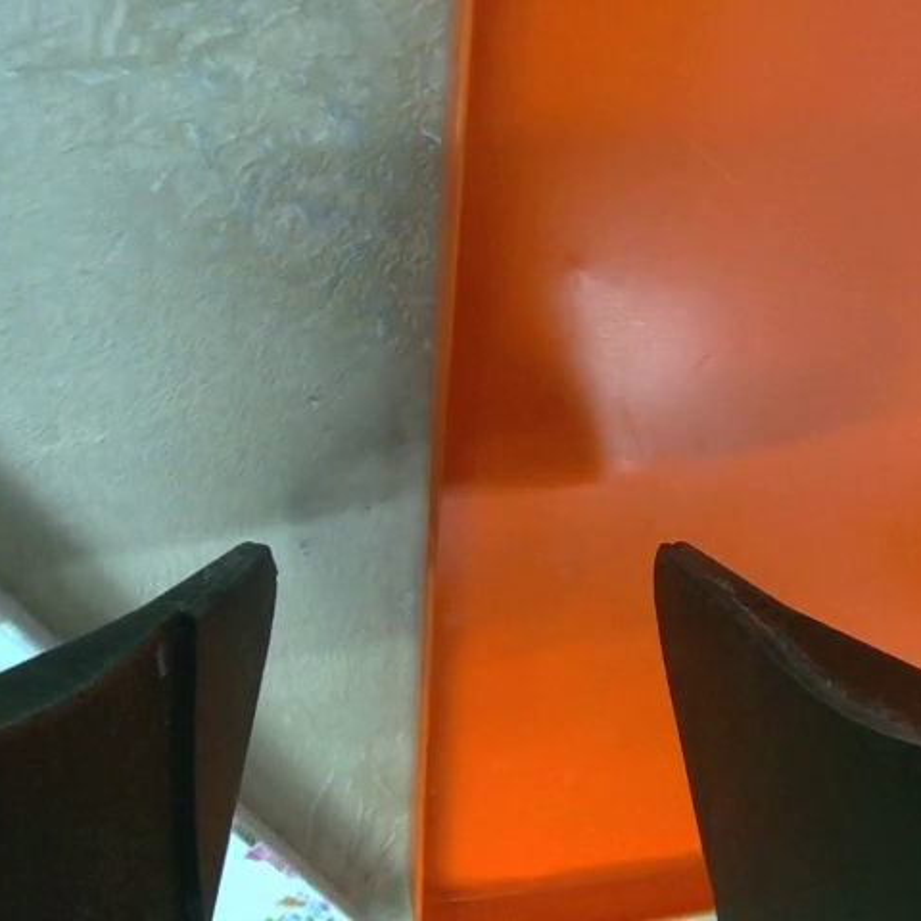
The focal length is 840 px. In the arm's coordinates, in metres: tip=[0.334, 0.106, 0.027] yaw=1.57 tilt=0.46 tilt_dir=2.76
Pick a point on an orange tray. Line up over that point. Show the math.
Orange tray: pixel (641, 355)
Spot straight below the gripper: (448, 510)
Error right in the image ≈ 0.039 m
Error up in the image ≈ 0.029 m
Image right, in the arm's axes = (cos(yaw), sin(yaw)) = (cos(1.57), sin(1.57)) = (0.001, 1.000)
Image up, in the arm's axes = (-sin(yaw), cos(yaw)) = (-1.000, 0.001)
Move = error right × image right + error up × image up = 0.039 × (0.001, 1.000) + 0.029 × (-1.000, 0.001) = (-0.029, 0.039) m
New position = tip + move = (0.334, 0.106) + (-0.029, 0.039) = (0.305, 0.145) m
Distance to move = √((-0.029)² + 0.039²) = 0.049 m
Lined up to begin with (within 0.02 m)? 0.049 ≥ 0.02, so no
